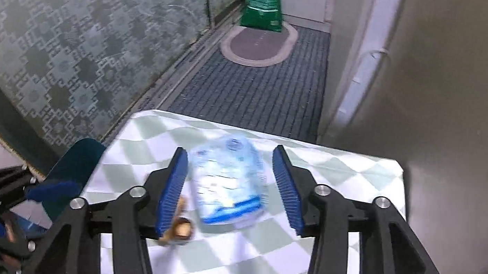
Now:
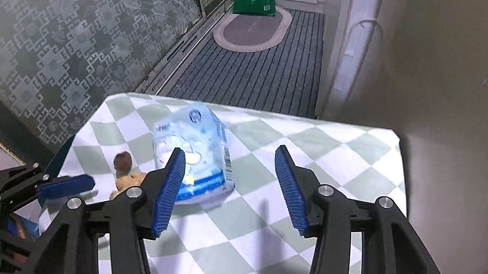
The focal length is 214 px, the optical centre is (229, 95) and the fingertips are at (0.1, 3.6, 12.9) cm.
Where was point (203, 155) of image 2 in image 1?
[240, 181]
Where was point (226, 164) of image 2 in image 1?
[262, 189]
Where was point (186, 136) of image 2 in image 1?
[224, 163]
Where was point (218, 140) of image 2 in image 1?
[255, 168]
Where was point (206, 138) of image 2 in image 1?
[243, 165]
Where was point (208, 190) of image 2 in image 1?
[245, 213]
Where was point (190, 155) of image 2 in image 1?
[228, 179]
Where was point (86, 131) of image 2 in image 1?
[115, 149]
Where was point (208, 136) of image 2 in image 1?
[246, 164]
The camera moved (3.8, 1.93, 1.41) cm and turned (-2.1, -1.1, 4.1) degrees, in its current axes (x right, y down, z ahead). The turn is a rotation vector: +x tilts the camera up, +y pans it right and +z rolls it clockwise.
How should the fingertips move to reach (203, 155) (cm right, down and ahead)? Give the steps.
Match in image 1: (240, 181)
Lens distortion: small
Corrected for the turn = (240, 181) rotated by (2.1, 1.1, -4.1) degrees = (250, 171)
Shift in x = 250 - 203 = 47 px
Pixels from centre = 250 - 229 = 21 px
Depth = (focal length × move right - pixels from centre × move ahead) / shift = (214 × 3.8 - 21 × 1.41) / 47 = (813.2 - 29.61) / 47 = 783.59 / 47 = 16.7 cm
Right of the camera ≈ -2.1 cm
Down from the camera ≈ 4.9 cm
From the fingertips = (right, down, depth) - fingertips = (-2.1, 4.9, 16.7) - (0.1, 3.6, 12.9) = (-2.2, 1.3, 3.8) cm
Between the fingers? no
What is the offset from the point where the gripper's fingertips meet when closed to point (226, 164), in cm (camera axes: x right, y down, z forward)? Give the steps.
Match in image 1: (262, 189)
Lens distortion: too large to triangulate
Estimated depth ≈ 14.8 cm
Right of the camera ≈ -0.3 cm
Down from the camera ≈ 5.0 cm
From the fingertips = (right, down, depth) - fingertips = (-0.3, 5.0, 14.8) - (0.1, 3.6, 12.9) = (-0.4, 1.4, 1.9) cm
Between the fingers? maybe
